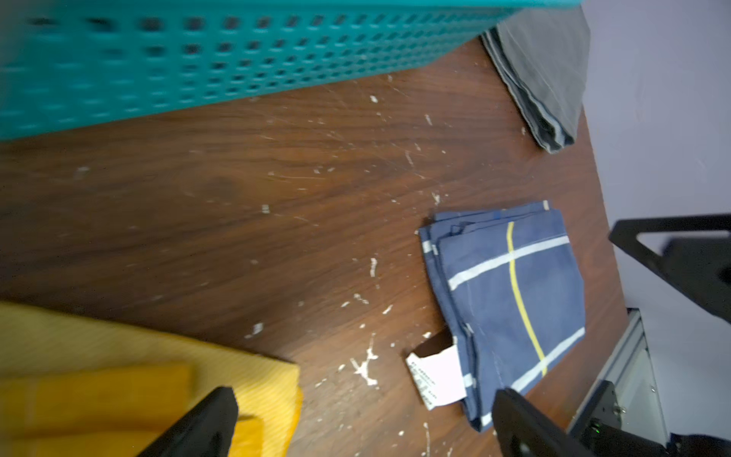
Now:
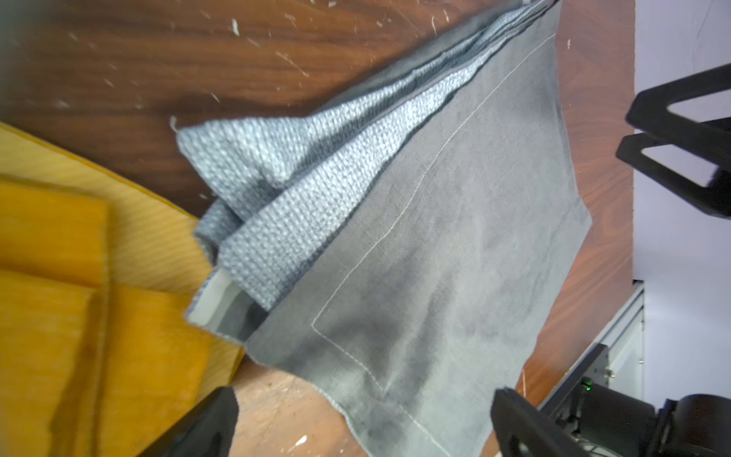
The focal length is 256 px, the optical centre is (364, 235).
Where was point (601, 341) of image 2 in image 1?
[605, 377]
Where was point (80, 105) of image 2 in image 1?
[170, 295]
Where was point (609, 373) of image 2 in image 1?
[618, 409]
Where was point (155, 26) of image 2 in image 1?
[216, 224]
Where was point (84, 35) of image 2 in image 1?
[173, 246]
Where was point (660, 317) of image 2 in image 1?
[661, 344]
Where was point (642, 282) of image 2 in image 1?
[637, 310]
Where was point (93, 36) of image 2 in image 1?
[178, 245]
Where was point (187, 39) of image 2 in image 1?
[236, 226]
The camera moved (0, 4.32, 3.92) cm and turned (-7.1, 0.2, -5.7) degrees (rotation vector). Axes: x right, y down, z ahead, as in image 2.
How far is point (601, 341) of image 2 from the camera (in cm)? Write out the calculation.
In image 1: (605, 377)
Lens distortion: small, but non-square pixels can throw off triangulation
Estimated depth ≈ 37.2 cm
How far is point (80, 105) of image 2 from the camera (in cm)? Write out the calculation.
In image 1: (170, 295)
Lens distortion: small
With the camera's turn undone = (170, 295) rotated by (7.1, -0.2, 5.7) degrees = (168, 243)
Disparity in y = 243 − 105 = 138 px
Pixels from centre = 243 − 235 = 8 px
Depth = (focal length × move down − pixels from centre × move ahead) / disparity = (256 × 4.32 − 8 × 3.92) / 138 = (1105.92 − 31.36) / 138 = 1074.56 / 138 = 7.8 cm
